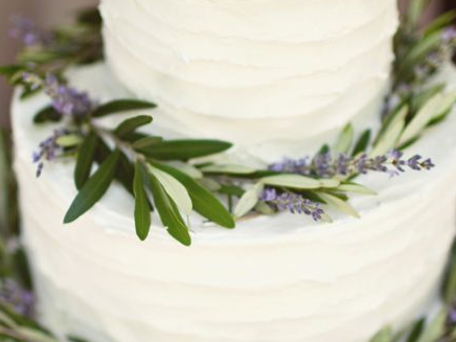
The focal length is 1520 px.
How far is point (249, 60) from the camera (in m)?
0.743
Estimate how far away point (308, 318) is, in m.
0.789
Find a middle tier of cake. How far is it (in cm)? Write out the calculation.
Location: (242, 268)
Edges: (31, 268), (446, 258)
Apparent span = sqrt((446 - 31)^2 + (268 - 258)^2) = 415 px
True span ≈ 21.6 cm
Distance from the camera = focal length * true span / apparent span = 1520 * 21.6 / 415 = 79.1 cm
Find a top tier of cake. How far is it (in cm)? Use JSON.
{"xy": [238, 10], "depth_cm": 72.5}
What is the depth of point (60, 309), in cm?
84.4
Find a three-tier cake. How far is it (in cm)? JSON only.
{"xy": [252, 279], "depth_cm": 76.5}
